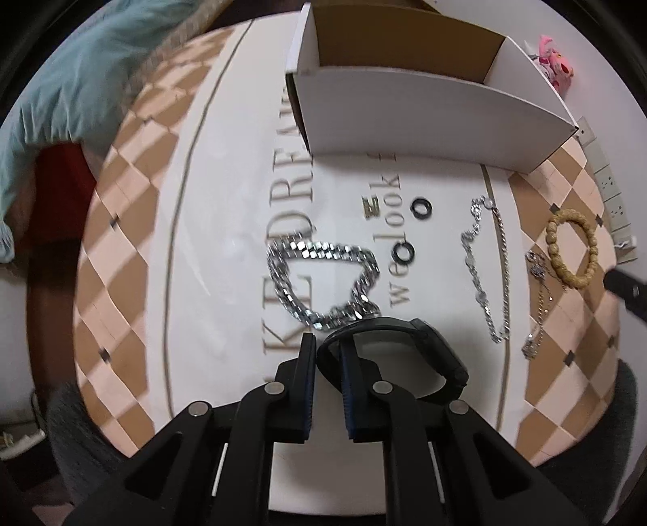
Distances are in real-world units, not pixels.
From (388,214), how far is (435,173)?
48 mm

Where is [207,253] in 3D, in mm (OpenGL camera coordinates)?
(-75, 14, -146)

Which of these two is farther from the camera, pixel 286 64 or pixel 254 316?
pixel 254 316

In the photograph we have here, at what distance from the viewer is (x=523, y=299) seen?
125 millimetres

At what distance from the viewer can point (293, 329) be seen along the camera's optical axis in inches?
5.29

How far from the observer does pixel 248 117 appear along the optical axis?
0.163 meters

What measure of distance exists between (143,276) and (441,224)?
20.8 cm

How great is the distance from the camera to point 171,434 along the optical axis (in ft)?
0.161

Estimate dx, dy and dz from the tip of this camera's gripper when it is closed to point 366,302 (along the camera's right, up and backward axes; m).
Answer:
(0.023, 0.020, -0.003)

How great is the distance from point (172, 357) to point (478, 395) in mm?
198

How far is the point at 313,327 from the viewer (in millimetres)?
134

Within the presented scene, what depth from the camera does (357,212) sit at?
0.143 m

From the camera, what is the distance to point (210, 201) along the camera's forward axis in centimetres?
15.2

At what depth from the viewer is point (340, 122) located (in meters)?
0.120

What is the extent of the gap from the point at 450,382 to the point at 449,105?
0.143 meters

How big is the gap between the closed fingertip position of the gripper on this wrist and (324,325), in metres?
0.008

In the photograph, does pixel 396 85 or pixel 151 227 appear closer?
pixel 396 85

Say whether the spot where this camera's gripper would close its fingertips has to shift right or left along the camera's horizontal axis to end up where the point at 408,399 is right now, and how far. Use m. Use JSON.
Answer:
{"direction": "right", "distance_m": 0.026}

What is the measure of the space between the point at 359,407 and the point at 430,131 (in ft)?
0.476

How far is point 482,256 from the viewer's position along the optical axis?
132mm

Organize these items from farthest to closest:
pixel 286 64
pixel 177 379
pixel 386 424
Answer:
pixel 177 379, pixel 286 64, pixel 386 424

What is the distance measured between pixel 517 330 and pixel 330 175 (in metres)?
0.159

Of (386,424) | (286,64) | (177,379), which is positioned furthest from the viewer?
(177,379)

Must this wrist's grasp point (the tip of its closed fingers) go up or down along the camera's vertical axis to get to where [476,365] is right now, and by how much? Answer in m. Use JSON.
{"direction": "down", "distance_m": 0.020}

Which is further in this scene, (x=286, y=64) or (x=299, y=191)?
(x=299, y=191)

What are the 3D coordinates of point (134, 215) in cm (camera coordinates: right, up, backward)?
(-15.9, 4.9, -15.8)

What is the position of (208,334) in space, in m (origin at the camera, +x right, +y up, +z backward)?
(-0.072, -0.037, -0.137)
